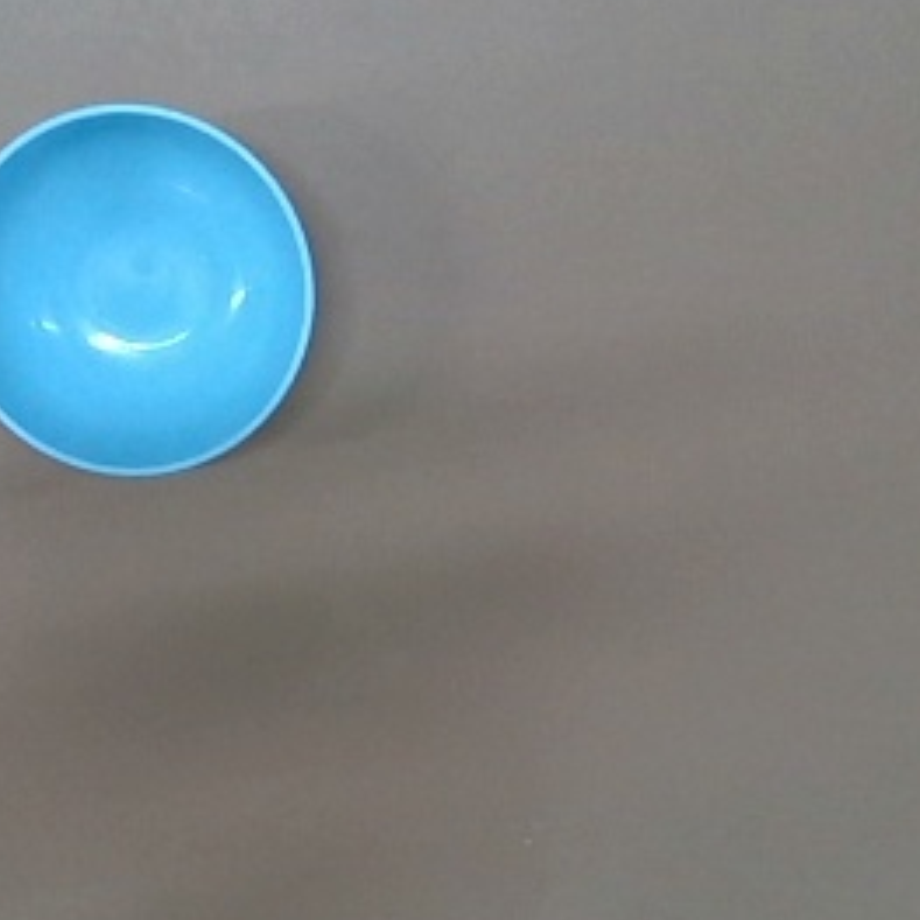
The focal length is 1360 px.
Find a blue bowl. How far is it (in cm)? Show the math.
Location: (127, 257)
Opposite edges: (129, 106), (129, 473)
Apparent span = 473 - 106 = 367 px
True span: about 13.4 cm
Depth = focal length * true span / apparent span = 1360 * 13.4 / 367 = 49.7 cm
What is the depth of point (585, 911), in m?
0.62
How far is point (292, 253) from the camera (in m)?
0.49
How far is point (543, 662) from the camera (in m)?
0.59
